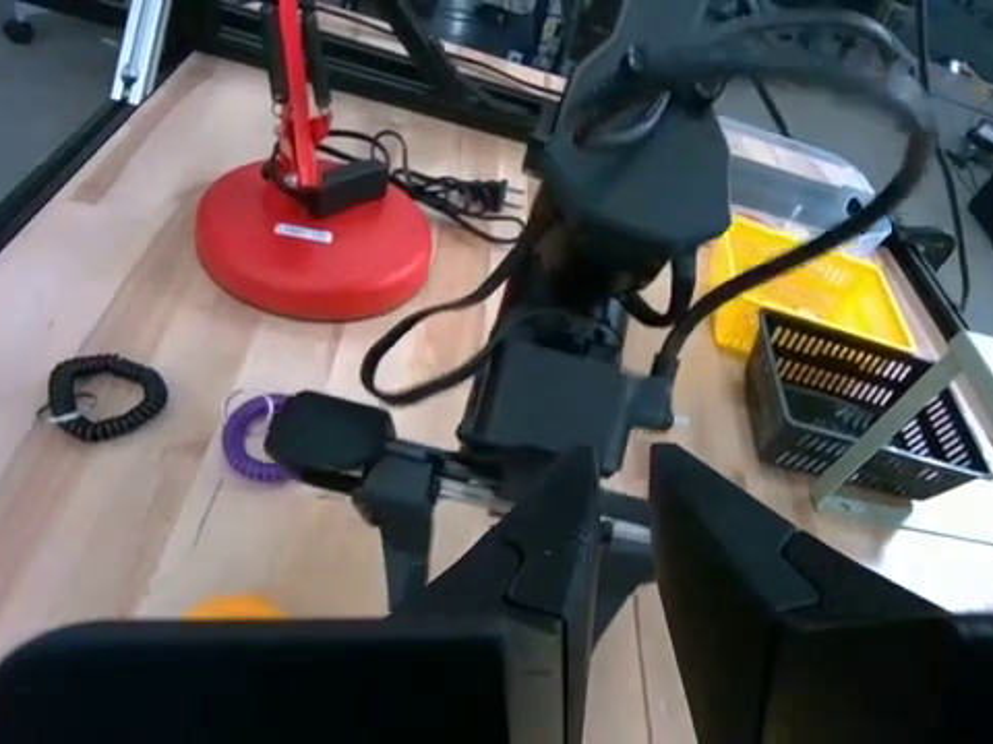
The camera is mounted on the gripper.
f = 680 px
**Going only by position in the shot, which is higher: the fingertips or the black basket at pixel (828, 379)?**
the black basket at pixel (828, 379)

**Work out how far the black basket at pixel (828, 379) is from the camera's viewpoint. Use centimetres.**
51.6

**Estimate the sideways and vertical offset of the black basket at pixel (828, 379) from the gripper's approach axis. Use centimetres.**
18.5 right, then 13.6 down

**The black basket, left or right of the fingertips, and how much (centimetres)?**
18.5 right

